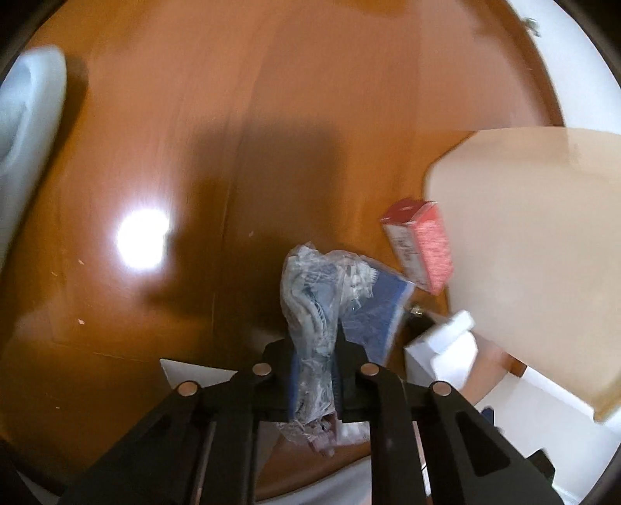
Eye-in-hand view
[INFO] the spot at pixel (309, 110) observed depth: 13.1 centimetres
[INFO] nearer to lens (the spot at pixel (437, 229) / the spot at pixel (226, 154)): the spot at pixel (226, 154)
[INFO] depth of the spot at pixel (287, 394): 7.3 centimetres
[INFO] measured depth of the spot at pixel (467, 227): 17.7 centimetres
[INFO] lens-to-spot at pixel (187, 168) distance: 11.1 centimetres
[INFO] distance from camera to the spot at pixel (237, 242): 13.4 centimetres
